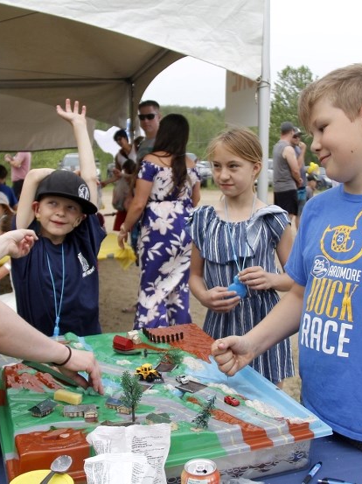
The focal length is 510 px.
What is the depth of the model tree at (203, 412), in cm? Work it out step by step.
Edge pixels: (211, 395), (200, 428)
True size ≈ 7.3 cm
Size in pixels = √((211 − 200)² + (428 − 395)²) = 35 px
Depth = focal length × true size ÷ size in pixels = 510 × 7.3 ÷ 35 = 106.4 cm
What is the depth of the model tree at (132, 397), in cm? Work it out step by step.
Edge pixels: (129, 371), (133, 423)
True size ≈ 10.9 cm
Size in pixels = √((133 − 129)² + (423 − 371)²) = 52 px
Depth = focal length × true size ÷ size in pixels = 510 × 10.9 ÷ 52 = 106.9 cm
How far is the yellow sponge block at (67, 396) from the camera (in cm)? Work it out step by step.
Edge pixels: (53, 393), (82, 400)
True size ≈ 6.6 cm
Size in pixels = √((82 − 53)² + (400 − 393)²) = 30 px
Depth = focal length × true size ÷ size in pixels = 510 × 6.6 ÷ 30 = 112.2 cm
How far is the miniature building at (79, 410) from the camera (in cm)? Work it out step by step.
Edge pixels: (62, 411), (96, 410)
True size ≈ 7.4 cm
Size in pixels = √((96 − 62)² + (411 − 410)²) = 34 px
Depth = focal length × true size ÷ size in pixels = 510 × 7.4 ÷ 34 = 111.0 cm
